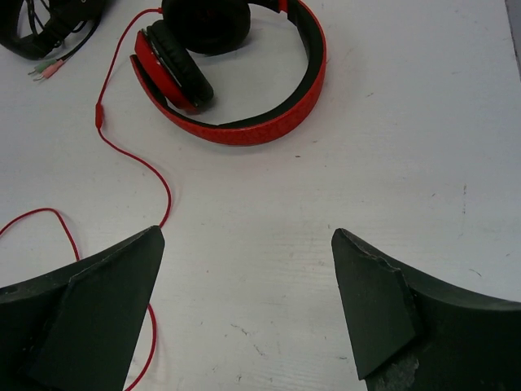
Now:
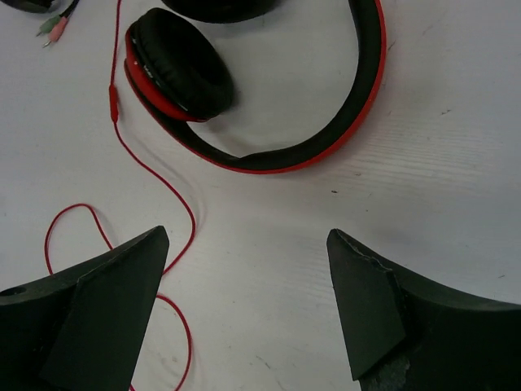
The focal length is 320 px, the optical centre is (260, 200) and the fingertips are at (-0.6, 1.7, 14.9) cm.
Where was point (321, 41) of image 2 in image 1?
[279, 62]
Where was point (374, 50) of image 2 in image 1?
[319, 52]
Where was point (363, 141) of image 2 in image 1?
[315, 119]
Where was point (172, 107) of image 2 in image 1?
[169, 83]
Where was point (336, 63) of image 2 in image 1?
[290, 75]
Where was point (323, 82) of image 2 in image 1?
[281, 86]
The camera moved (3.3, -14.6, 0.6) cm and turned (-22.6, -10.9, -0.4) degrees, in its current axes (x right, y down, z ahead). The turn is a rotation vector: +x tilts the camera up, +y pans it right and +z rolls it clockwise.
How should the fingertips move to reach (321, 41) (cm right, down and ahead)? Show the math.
Match in image 1: (279, 62)
Lens distortion: small
Without the rotation = (279, 62) rotated by (22.6, 10.9, 0.4) degrees = (361, -141)
Shift in y = -141 − 41 = -182 px
Pixels from centre = -141 − 200 = -341 px
Depth = (focal length × move down − pixels from centre × move ahead) ÷ shift = (320 × (-14.6) − (-341) × 0.6) ÷ (-182) = (-4672 − (-204.6)) ÷ (-182) = -4467.4 ÷ (-182) = 24.5 cm
Right of the camera = (x − centre x) × depth ÷ focal length = (321 − 260) × 24.5 ÷ 320 = 4.7 cm
Down from the camera = (y − centre y) × depth ÷ focal length = (41 − 200) × 24.5 ÷ 320 = -12.2 cm
From the fingertips = (right, down, depth) − fingertips = (4.7, -12.2, 24.5) − (-0.6, 1.7, 14.9) = (5.3, -13.9, 9.6) cm
Between the fingers? no
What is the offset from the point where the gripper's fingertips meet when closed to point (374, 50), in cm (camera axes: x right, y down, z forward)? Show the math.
Match in image 1: (319, 52)
Lens distortion: small
Without the rotation = (319, 52) rotated by (22.6, 10.9, 0.4) degrees = (422, -169)
Shift in y = -169 − 50 = -219 px
Pixels from centre = -169 − 200 = -369 px
Depth = (focal length × move down − pixels from centre × move ahead) ÷ shift = (320 × (-14.6) − (-369) × 0.6) ÷ (-219) = (-4672 − (-221.4)) ÷ (-219) = -4450.6 ÷ (-219) = 20.3 cm
Right of the camera = (x − centre x) × depth ÷ focal length = (374 − 260) × 20.3 ÷ 320 = 7.2 cm
Down from the camera = (y − centre y) × depth ÷ focal length = (50 − 200) × 20.3 ÷ 320 = -9.5 cm
From the fingertips = (right, down, depth) − fingertips = (7.2, -9.5, 20.3) − (-0.6, 1.7, 14.9) = (7.8, -11.2, 5.4) cm
Between the fingers? no
